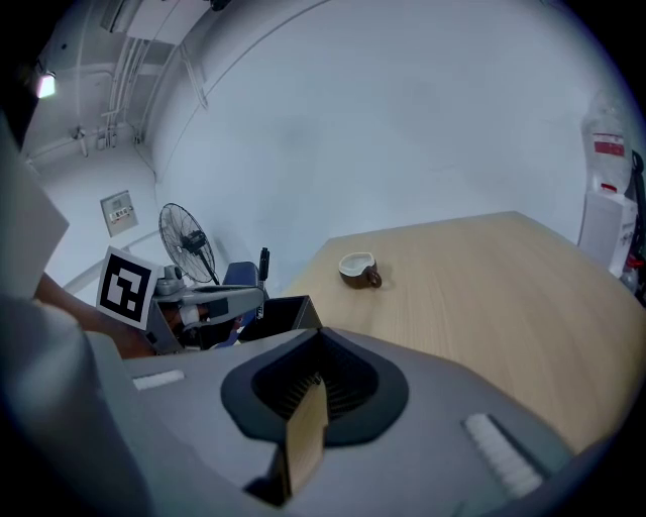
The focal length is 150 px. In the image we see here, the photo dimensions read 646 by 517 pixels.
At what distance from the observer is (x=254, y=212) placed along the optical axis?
102.3 cm

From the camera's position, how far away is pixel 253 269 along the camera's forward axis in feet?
2.369

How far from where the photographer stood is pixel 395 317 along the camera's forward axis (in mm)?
271

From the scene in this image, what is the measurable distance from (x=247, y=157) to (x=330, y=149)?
56.3cm

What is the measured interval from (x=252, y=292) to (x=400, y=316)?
26.9cm

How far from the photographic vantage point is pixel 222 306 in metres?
0.148

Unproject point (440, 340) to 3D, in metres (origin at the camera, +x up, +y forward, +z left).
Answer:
(-0.140, 0.191, -0.200)

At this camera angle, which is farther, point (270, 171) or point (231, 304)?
point (270, 171)

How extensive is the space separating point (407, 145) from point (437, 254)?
18.94 inches

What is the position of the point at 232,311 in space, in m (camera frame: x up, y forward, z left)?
(-0.065, 0.157, 0.098)

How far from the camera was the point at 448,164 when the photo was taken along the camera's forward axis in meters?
0.473

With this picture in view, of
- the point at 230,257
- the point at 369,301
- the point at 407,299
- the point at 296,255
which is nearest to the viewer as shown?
the point at 407,299

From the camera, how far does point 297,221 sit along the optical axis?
3.003 feet

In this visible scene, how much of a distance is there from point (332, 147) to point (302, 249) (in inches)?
24.40

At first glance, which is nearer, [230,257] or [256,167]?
[256,167]

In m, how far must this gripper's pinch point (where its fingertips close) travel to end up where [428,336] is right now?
0.233

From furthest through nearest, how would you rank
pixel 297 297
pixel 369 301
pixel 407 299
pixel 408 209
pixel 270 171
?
pixel 270 171 > pixel 408 209 > pixel 369 301 > pixel 407 299 > pixel 297 297

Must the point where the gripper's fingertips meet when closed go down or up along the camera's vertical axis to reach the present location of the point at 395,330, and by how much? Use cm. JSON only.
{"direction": "down", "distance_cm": 8.5}

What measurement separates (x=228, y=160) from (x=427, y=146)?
120.7 cm

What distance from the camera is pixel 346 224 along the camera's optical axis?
797mm

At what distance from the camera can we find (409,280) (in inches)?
13.73

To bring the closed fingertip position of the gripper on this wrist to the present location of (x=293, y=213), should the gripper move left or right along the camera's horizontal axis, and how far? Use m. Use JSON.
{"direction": "left", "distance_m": 0.142}

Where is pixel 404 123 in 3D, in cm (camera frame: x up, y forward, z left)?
(55.3, 47.5, -36.3)

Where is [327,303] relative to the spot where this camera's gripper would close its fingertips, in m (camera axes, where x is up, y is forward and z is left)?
(-0.070, 0.272, -0.031)

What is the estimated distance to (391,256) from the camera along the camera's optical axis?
1.552 ft

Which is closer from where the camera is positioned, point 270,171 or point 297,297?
point 297,297

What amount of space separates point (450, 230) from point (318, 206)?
63.5 centimetres
